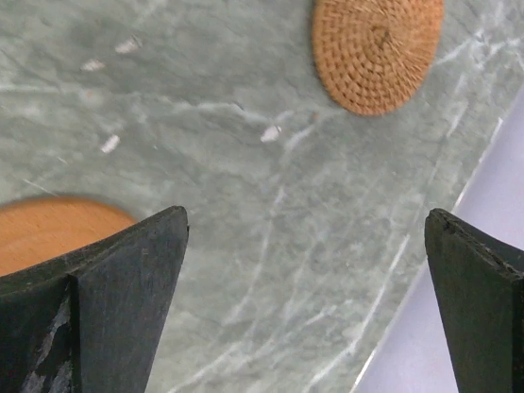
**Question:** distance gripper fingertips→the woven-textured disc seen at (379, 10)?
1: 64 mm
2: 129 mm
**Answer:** 2

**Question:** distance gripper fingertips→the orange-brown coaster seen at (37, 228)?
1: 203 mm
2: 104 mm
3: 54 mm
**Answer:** 2

